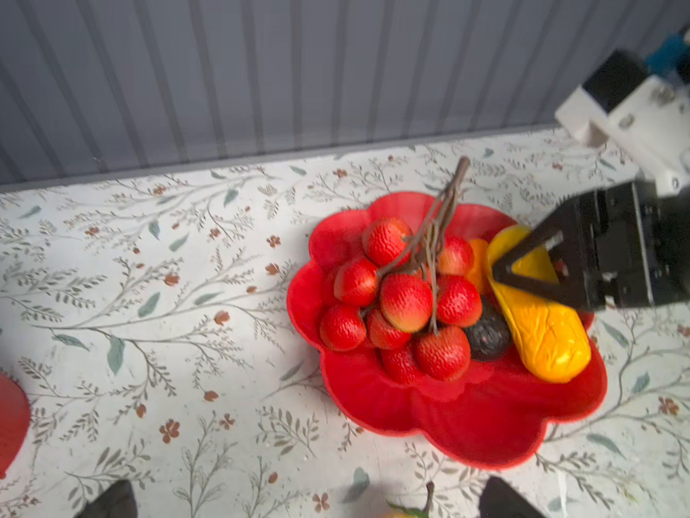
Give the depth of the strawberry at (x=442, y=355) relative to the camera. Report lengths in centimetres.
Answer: Maybe 25.1 cm.
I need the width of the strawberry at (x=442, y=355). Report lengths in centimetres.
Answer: Around 3.7 cm across.
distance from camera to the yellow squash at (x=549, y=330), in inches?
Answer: It's about 10.4 in away.
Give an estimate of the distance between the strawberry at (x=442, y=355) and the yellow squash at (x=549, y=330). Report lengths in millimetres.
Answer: approx 86 mm
